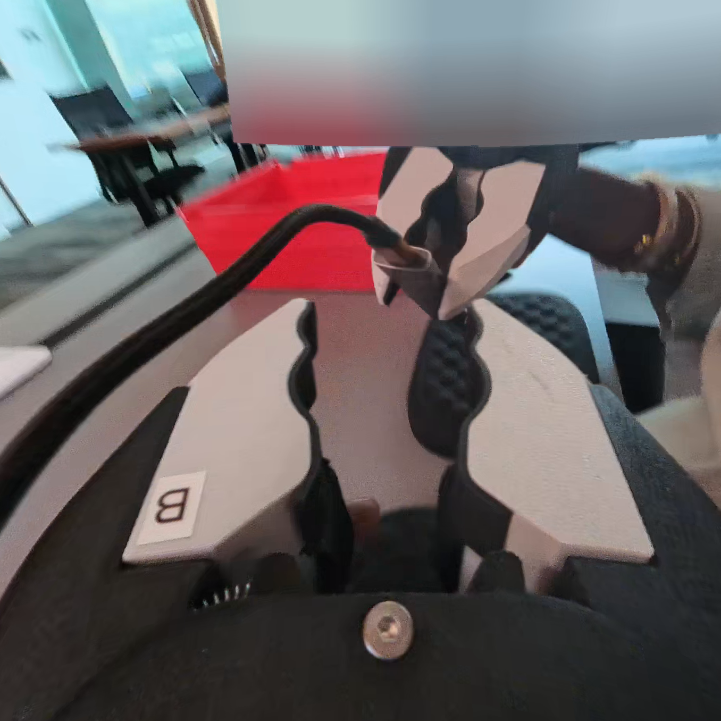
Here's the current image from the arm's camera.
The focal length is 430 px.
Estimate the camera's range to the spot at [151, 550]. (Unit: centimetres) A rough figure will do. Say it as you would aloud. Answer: seven centimetres
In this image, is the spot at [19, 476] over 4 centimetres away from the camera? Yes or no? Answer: yes
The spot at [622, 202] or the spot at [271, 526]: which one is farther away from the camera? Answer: the spot at [622, 202]
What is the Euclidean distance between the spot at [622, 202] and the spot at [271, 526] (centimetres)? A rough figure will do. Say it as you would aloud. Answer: thirty-two centimetres
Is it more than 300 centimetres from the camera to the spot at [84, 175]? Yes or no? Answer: yes
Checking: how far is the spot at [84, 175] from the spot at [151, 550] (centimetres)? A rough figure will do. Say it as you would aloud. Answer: six hundred ten centimetres
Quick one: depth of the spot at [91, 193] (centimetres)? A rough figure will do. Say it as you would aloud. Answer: five hundred one centimetres
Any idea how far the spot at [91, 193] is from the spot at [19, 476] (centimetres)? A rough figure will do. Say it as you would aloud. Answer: six hundred nine centimetres
